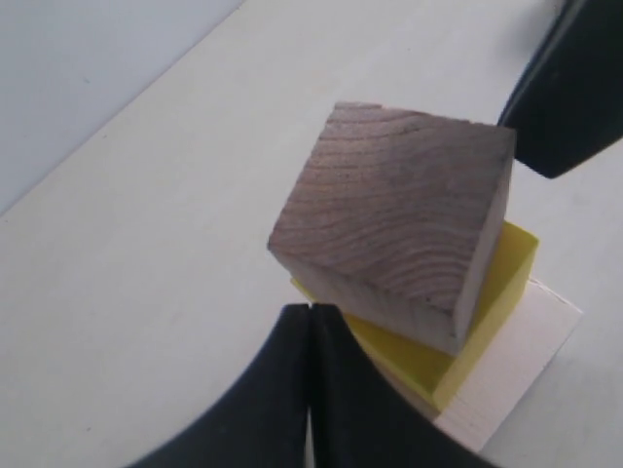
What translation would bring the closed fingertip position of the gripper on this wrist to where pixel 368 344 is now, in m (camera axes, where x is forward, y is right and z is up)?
(0.035, 0.017, -0.011)

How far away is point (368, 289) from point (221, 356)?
0.228 metres

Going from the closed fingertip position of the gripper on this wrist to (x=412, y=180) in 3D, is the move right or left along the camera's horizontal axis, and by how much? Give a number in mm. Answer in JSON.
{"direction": "right", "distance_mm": 24}

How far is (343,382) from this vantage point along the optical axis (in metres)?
0.081

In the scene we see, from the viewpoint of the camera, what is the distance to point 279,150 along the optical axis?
0.385 m

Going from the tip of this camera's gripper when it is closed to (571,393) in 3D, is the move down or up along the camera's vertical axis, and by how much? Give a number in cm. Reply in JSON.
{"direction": "down", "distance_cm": 6.2}

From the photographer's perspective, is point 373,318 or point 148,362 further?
point 148,362

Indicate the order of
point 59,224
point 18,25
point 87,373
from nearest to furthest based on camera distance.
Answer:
point 87,373, point 18,25, point 59,224

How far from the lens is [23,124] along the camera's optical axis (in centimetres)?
41.3

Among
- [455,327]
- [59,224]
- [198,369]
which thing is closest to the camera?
[455,327]

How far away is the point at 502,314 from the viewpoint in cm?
18.1

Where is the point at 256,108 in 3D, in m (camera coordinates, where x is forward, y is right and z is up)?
(0.414, -0.046, 0.089)

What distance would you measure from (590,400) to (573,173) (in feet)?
0.448

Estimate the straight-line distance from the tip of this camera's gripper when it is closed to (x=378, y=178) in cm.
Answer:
4.3

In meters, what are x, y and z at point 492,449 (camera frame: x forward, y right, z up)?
(0.249, 0.094, -0.122)

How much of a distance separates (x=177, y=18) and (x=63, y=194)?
0.632 ft

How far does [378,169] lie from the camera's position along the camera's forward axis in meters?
0.124

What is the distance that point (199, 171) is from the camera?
0.399 m

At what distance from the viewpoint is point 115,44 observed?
42.7 centimetres

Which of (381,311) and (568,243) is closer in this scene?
(381,311)

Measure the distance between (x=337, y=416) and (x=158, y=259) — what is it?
0.321 metres

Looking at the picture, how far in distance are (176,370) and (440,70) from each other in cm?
29.3

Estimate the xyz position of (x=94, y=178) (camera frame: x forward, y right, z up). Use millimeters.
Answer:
(430, -191, 30)

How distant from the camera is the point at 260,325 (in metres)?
0.319

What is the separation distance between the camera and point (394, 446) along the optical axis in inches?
2.48

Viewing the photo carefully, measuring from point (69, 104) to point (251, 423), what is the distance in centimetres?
43.5

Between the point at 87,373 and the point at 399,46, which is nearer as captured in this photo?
the point at 87,373
